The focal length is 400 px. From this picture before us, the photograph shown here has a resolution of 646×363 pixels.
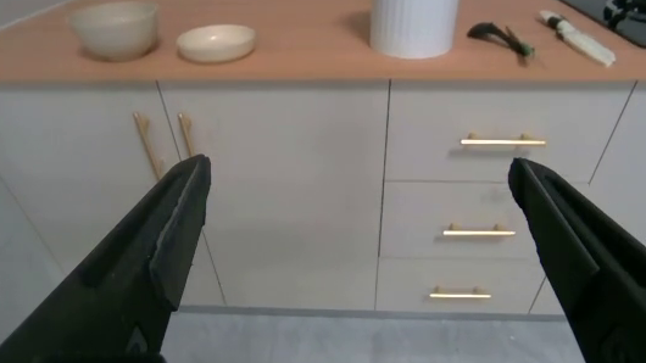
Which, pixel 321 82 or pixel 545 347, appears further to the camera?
pixel 545 347

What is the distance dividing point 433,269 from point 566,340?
0.449m

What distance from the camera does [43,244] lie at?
3.064 ft

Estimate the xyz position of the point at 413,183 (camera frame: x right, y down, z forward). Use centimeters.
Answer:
(16.7, 0.3, 72.8)

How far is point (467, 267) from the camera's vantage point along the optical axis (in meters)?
0.862

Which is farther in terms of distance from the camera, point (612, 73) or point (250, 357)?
point (250, 357)

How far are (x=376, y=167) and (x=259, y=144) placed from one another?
21.1 cm

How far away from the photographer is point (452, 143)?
0.669 meters

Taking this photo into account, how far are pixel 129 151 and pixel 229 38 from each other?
27.8 cm

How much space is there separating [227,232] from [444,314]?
0.608 meters

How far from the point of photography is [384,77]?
586 mm

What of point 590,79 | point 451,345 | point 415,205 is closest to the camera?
point 590,79

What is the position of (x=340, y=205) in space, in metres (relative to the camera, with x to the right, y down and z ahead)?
(0.035, 0.046, 0.776)

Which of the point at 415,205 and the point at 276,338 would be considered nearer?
the point at 415,205

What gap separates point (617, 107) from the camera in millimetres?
613

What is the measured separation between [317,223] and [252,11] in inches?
19.36

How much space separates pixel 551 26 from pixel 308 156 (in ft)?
1.670

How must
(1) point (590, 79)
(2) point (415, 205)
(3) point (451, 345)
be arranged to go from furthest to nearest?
1. (3) point (451, 345)
2. (2) point (415, 205)
3. (1) point (590, 79)

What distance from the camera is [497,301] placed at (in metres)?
0.938

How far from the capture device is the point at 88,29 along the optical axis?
0.587 m

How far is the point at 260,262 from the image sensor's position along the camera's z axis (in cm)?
90.5

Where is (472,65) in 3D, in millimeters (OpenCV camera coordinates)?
(225, -176, 591)

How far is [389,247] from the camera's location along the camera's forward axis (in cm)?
83.6
